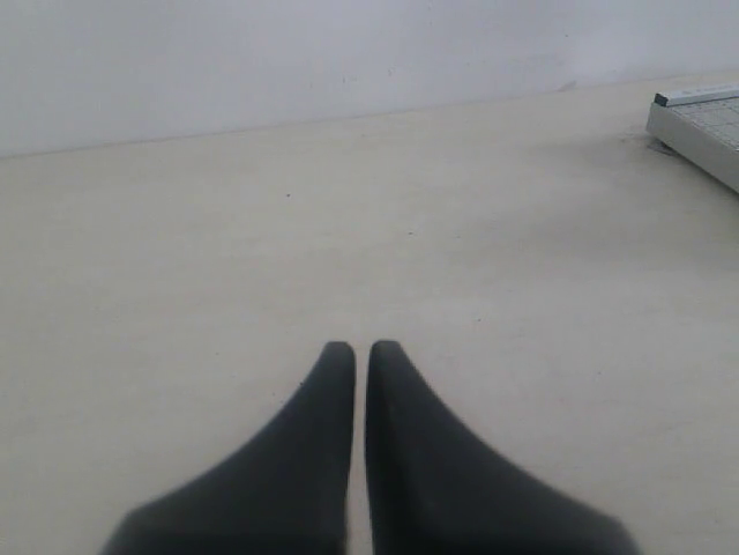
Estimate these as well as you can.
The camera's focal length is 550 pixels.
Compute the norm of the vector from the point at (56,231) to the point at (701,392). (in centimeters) 50.6 cm
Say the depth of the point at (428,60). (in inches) About 25.1 in from the camera.
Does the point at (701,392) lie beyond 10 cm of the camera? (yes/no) yes
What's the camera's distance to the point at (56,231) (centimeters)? 49.7 cm, roughly.
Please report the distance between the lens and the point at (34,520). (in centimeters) Estimated at 28.1 cm.
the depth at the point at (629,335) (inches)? Somewhere near 14.0 in.
